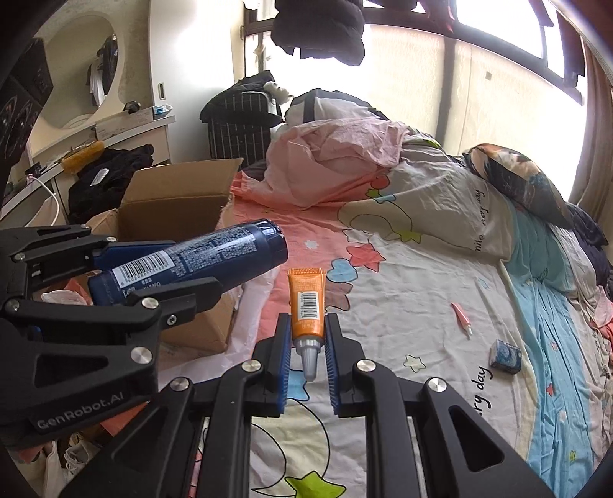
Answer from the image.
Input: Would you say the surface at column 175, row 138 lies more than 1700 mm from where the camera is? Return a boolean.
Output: false
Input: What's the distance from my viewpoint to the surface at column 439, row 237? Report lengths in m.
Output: 0.494 m
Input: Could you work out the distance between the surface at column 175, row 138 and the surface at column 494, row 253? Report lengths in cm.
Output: 128.4 cm
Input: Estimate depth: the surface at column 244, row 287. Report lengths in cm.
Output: 37.3 cm
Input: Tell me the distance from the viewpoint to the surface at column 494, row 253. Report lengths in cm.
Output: 44.6 cm
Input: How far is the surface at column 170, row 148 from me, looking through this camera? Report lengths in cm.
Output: 67.5 cm
